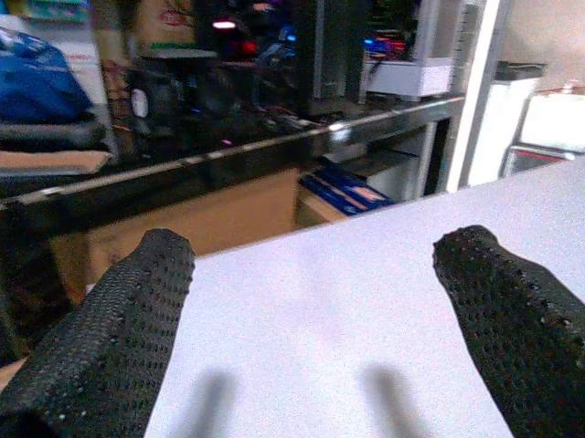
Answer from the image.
1. Distance from camera to the spot at pixel (373,319) minus distance to the spot at pixel (92,349): what is it (centimeters)? Answer in a sentence.
The spot at pixel (373,319) sits 15.2 cm further back.
2. Distance from camera to the spot at pixel (349,360) minus distance to the spot at pixel (253,414): what is it (centimeters)? Answer in a sentence.
The spot at pixel (349,360) sits 2.7 cm further back.
3. Distance from camera to the spot at pixel (324,183) minus distance to the spot at pixel (139,214): what is it (centimeters)? Answer in a sentence.
The spot at pixel (324,183) sits 39.8 cm further back.
